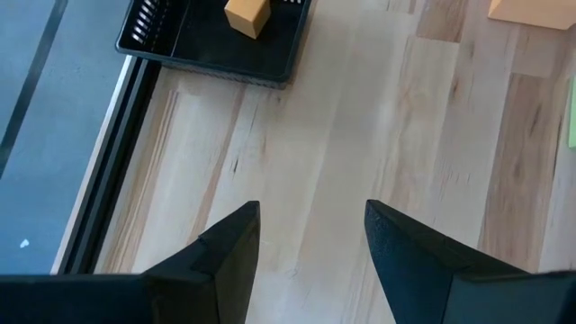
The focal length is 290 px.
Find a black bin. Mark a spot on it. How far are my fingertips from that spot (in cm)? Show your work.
Where the fingertips would meet: at (317, 215), depth ≈ 11.0 cm
Black bin: at (216, 40), depth ≈ 29.0 cm
Ahead = object depth - fingertip depth = 29.0 - 11.0 = 18.0 cm
Right of the fingertips ≈ -8.4 cm
Down from the fingertips ≈ -14.3 cm
Total distance = √(ahead² + right² + down²) = √(18.0² + (-8.4)² + (-14.3)²) = 24.5 cm
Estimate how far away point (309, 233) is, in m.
0.249
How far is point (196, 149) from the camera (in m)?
0.277
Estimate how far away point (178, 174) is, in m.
0.276
